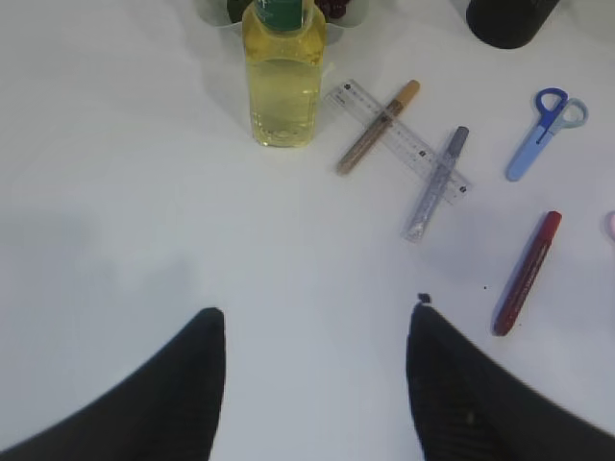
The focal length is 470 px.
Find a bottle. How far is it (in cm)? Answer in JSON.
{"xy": [284, 31], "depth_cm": 32.3}
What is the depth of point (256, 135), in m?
0.447
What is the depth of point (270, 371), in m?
0.379
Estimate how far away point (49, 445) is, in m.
0.065
